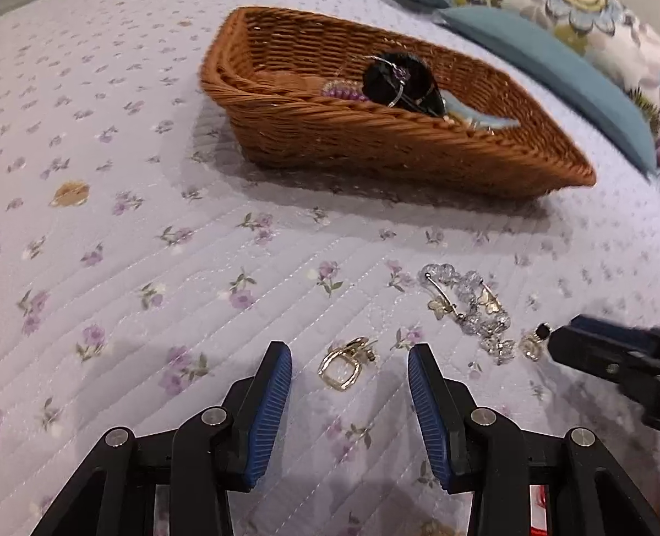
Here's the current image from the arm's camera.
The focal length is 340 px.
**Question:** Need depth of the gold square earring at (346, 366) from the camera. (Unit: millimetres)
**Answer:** About 129 mm

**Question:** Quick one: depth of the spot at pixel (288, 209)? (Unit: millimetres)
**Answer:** About 171 mm

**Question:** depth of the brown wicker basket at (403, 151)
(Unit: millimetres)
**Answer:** About 179 mm

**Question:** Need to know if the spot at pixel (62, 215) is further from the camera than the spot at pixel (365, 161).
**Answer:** No

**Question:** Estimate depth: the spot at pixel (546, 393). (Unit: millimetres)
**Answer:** About 140 mm

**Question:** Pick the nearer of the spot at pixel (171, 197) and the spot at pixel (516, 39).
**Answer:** The spot at pixel (171, 197)

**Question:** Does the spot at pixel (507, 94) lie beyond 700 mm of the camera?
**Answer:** No

